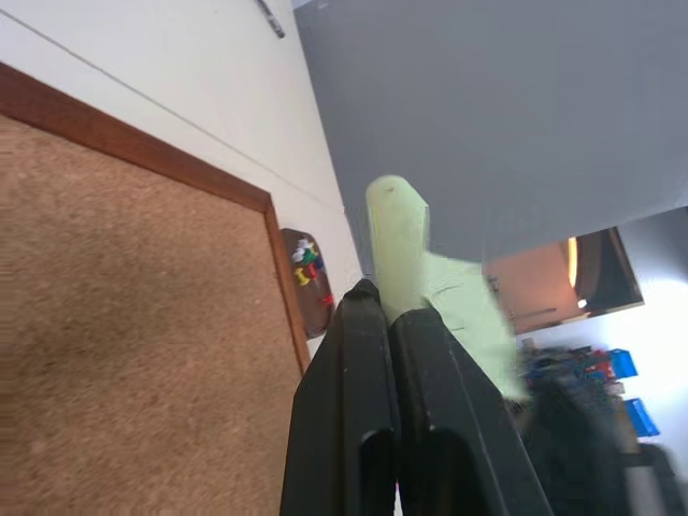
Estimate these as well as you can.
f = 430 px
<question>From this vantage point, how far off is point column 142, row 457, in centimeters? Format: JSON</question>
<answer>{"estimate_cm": 13.7}</answer>
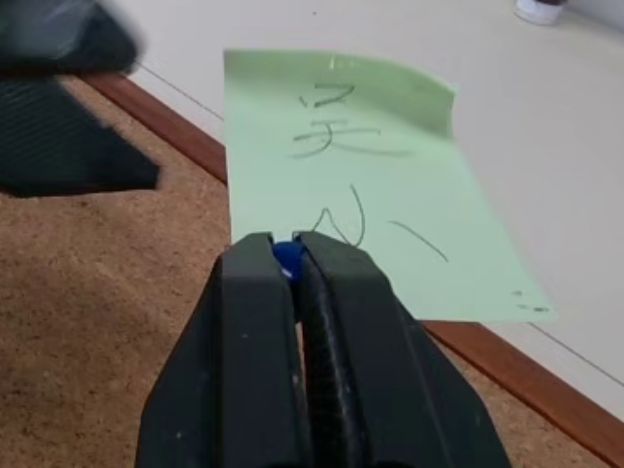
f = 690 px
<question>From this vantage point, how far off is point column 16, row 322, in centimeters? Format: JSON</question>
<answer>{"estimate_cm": 19.5}</answer>
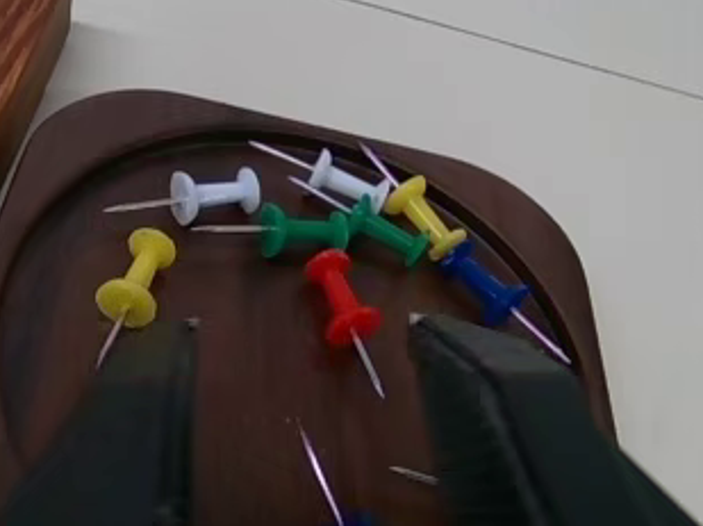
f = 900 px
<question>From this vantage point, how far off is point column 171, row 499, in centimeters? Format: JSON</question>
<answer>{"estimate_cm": 6.8}</answer>
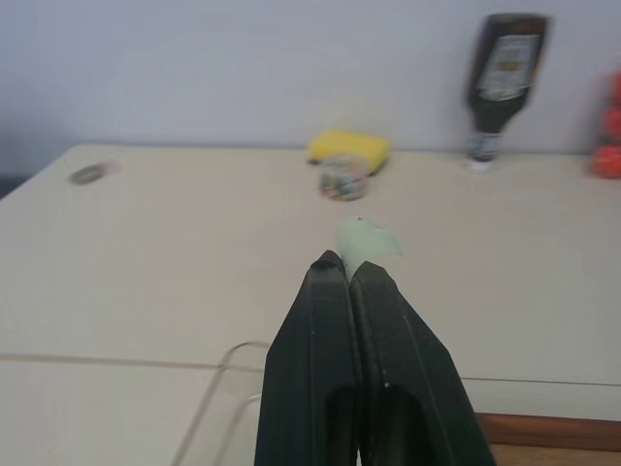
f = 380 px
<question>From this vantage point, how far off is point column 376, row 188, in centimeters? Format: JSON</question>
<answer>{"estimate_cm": 51.0}</answer>
